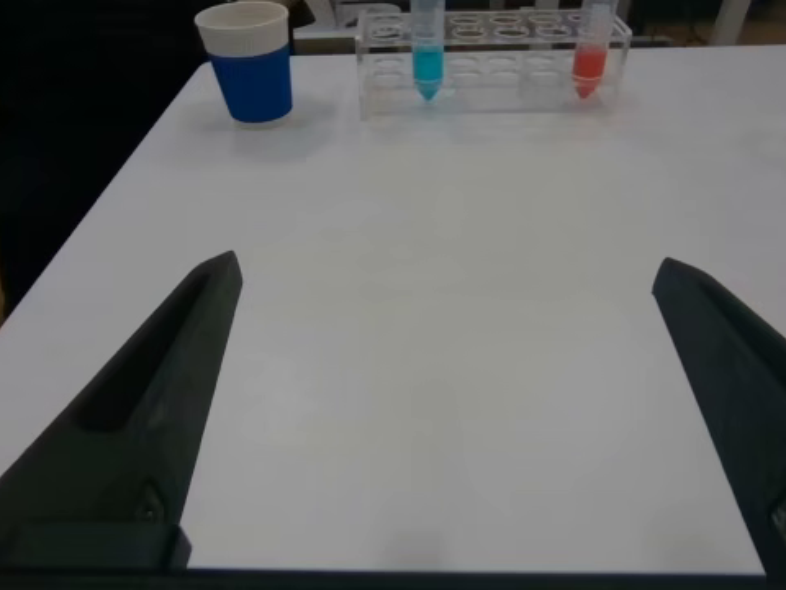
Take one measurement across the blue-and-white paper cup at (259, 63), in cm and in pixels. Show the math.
Actual size ≈ 6.3 cm
Edge pixels: (214, 65), (289, 62)
Apparent size = √((289 - 214)² + (65 - 62)²) = 75 px
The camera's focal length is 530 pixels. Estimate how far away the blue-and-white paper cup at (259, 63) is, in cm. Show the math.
Depth = focal length · actual size / apparent size = 530 · 6.3 / 75 = 44.5 cm
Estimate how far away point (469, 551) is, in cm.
21.5
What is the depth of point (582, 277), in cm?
33.2
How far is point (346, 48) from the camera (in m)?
2.017
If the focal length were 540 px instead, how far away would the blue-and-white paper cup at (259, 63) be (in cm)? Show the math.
Depth = focal length · actual size / apparent size = 540 · 6.3 / 75 = 45.4 cm
